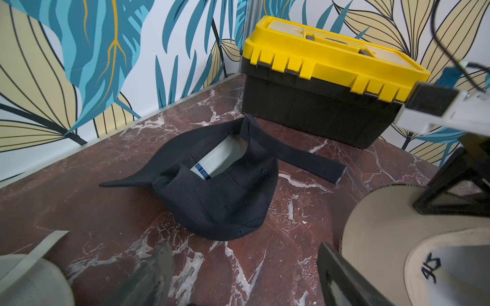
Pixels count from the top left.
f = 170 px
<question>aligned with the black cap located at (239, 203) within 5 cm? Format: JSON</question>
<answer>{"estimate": false}</answer>
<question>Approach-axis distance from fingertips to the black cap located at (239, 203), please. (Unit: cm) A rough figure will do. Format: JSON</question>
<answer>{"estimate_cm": 13}</answer>
